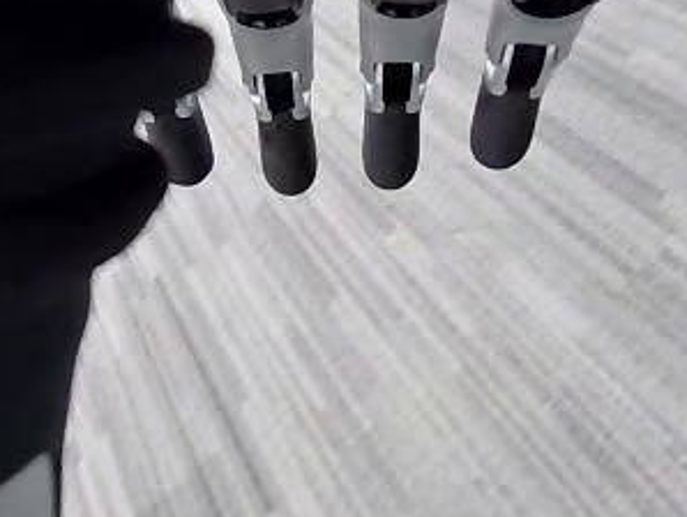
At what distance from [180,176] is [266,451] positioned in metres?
0.65

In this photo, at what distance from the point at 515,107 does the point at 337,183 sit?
0.72 metres

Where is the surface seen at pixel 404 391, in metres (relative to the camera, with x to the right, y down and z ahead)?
(0.060, 0.130, 0.718)

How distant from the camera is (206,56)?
6.9cm

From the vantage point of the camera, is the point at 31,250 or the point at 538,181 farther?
the point at 538,181

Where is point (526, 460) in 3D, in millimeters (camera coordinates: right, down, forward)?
(153, 170, 620)

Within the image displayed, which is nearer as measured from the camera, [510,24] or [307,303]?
[510,24]

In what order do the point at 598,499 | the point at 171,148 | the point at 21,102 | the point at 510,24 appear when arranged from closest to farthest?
the point at 21,102 < the point at 510,24 < the point at 171,148 < the point at 598,499

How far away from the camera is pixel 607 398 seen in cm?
60.6

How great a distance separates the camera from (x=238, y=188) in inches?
38.59

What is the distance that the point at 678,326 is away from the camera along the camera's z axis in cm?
59.8

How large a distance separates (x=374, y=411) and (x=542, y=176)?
28.6 centimetres

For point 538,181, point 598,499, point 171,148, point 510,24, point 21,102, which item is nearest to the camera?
point 21,102

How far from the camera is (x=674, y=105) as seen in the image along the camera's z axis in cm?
67.7

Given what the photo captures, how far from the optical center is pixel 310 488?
0.74m

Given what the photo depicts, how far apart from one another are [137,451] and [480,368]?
477mm

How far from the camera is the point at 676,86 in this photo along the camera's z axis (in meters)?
0.68

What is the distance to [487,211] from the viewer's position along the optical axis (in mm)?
744

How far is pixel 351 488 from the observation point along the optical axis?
709 mm

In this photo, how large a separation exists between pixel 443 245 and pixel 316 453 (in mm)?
252

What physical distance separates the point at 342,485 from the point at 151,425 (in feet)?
1.03

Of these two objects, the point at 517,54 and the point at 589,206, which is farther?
the point at 589,206

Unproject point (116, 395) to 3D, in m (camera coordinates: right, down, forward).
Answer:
(-0.310, 0.187, 0.978)
